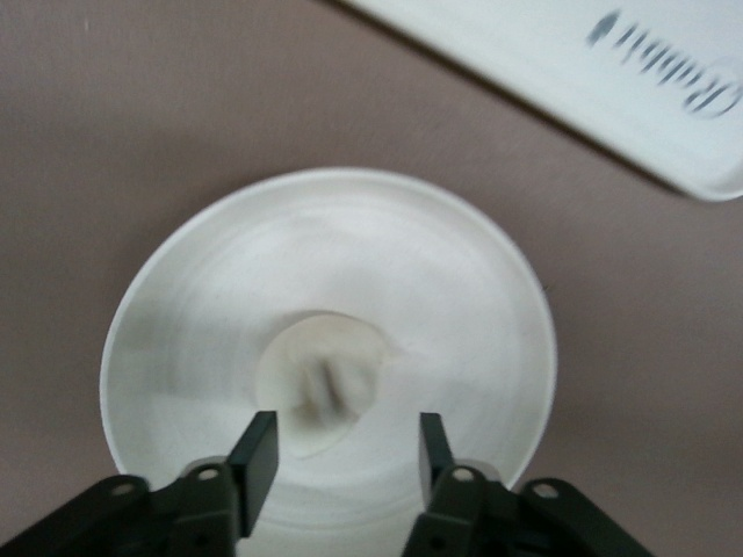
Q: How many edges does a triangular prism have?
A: A triangular prism has nine edges.
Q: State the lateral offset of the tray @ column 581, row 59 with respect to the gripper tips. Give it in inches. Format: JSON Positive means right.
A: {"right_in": 3.9}
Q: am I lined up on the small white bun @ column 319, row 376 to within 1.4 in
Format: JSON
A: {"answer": true}
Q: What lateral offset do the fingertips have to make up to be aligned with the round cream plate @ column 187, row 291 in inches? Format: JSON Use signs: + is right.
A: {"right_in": -2.6}
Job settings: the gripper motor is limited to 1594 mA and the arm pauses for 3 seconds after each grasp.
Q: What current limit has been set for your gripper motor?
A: My gripper motor is limited to 1594 mA.
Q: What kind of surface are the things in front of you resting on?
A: A plain brownish surface
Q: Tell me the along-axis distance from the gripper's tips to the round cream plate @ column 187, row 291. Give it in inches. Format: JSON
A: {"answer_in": 1.0}
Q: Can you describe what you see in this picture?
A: A round whitish plate holds a small pale, rounded object between two black gripper fingers, and part of a white item with dark lettering shows in the upper right corner.
